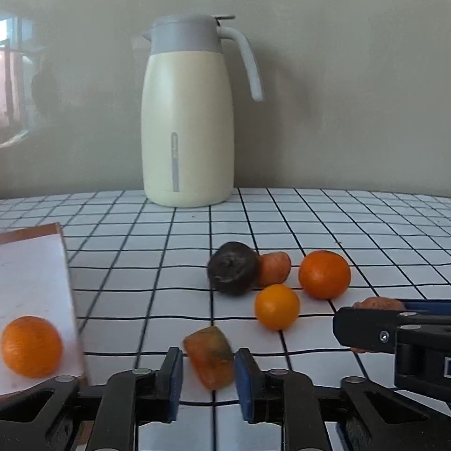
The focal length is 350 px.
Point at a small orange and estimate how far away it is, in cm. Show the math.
Location: (277, 306)
Opposite edges: (277, 284), (277, 331)
Span in the image = 331 - 284 = 47 px
True span ≈ 3.2 cm
Distance from the camera = focal length · true span / span in the image = 350 · 3.2 / 47 = 23.8 cm
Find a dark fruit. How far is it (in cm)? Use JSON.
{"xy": [233, 269], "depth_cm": 26.9}
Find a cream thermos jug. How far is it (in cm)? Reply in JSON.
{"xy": [187, 114], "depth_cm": 41.6}
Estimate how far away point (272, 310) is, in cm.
22.6
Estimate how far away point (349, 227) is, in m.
0.416
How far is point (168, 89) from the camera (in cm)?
40.4
